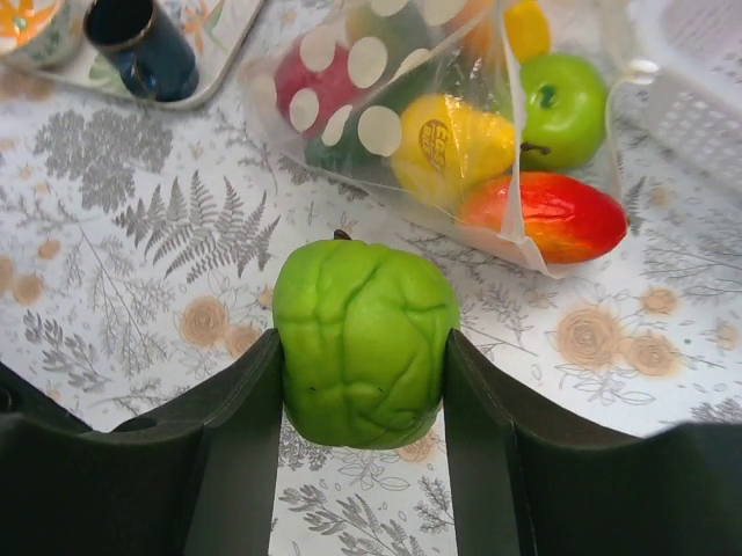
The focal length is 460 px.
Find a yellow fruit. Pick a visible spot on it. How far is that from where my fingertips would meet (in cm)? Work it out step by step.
Where the fingertips would meet: at (367, 341), depth ≈ 14.9 cm
Yellow fruit: at (457, 145), depth ≈ 25.3 cm
Forward = object depth − fingertip depth = 25.3 − 14.9 = 10.4 cm
Right of the fingertips ≈ 4.9 cm
Down from the fingertips ≈ -9.6 cm
Total distance = √(forward² + right² + down²) = √(10.4² + 4.9² + (-9.6)²) = 15.0 cm
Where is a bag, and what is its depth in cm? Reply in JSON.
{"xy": [402, 99], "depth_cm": 25.9}
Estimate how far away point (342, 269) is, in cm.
13.5
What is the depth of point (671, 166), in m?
0.34
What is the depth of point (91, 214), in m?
0.41
